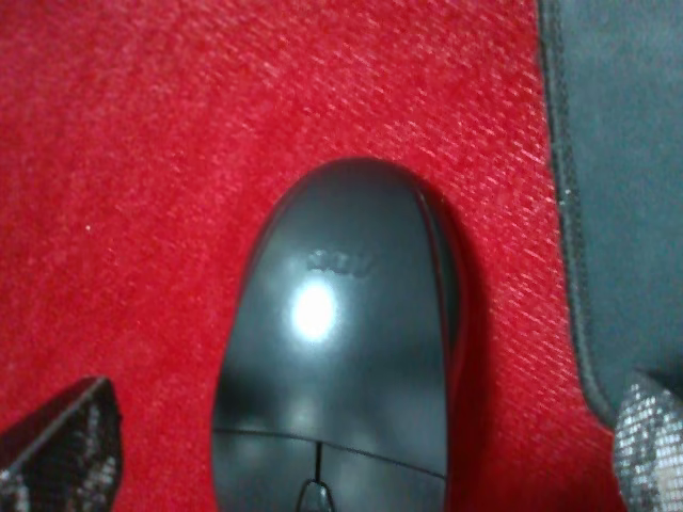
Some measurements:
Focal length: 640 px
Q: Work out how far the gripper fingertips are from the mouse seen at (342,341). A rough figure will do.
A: 2 cm.
